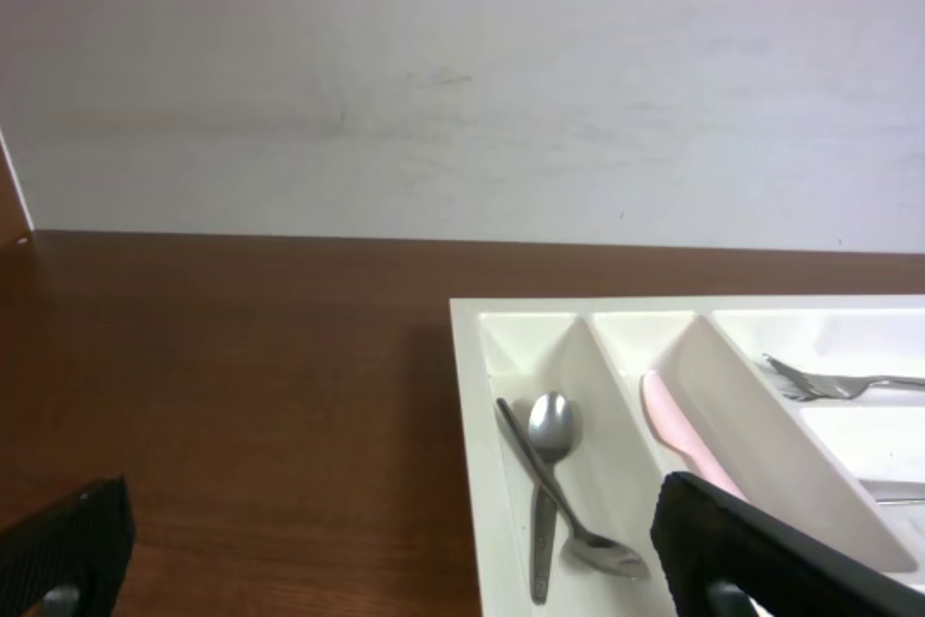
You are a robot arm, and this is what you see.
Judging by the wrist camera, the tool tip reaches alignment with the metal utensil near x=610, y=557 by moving down.
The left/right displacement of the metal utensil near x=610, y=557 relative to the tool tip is 10.6 cm to the right.
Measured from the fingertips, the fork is 40.7 cm away.
